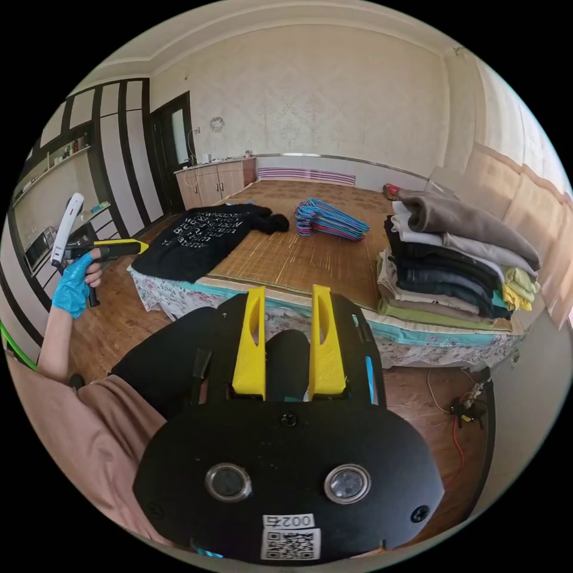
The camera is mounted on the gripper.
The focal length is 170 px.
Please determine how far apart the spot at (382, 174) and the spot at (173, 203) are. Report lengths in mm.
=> 3960 mm.
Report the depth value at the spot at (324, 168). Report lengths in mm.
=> 1944 mm.
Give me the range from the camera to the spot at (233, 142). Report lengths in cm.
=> 187.3 cm.
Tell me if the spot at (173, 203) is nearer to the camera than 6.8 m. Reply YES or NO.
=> YES.
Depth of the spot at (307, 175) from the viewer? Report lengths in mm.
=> 2039 mm.
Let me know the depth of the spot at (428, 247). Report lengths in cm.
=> 31.2 cm.
